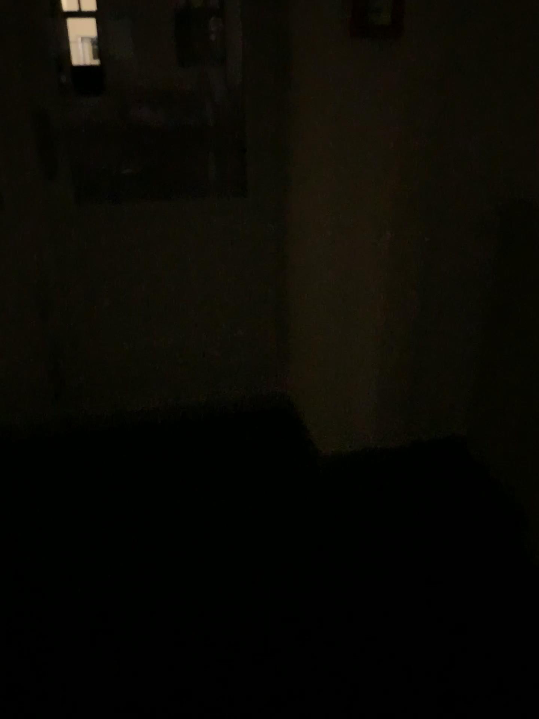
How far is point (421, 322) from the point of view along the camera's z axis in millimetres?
2121

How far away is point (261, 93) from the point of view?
7.06 feet

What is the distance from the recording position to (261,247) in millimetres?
2375

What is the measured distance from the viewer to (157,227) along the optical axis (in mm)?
2240

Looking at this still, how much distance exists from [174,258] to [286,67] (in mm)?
782

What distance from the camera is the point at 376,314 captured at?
2.03 meters

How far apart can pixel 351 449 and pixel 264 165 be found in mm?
1115

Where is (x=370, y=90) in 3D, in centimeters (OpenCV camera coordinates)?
(29, -75, 173)

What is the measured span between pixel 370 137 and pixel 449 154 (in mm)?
269

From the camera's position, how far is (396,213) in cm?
185

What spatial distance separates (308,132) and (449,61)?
0.44 meters

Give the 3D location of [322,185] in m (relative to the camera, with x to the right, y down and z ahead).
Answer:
(0.17, -0.53, 1.92)

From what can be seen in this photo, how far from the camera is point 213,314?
244cm

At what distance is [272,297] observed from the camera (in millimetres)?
2480

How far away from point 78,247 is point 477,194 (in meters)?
1.38

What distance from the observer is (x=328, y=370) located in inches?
85.4

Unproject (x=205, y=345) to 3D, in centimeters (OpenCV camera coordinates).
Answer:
(-26, -3, 250)
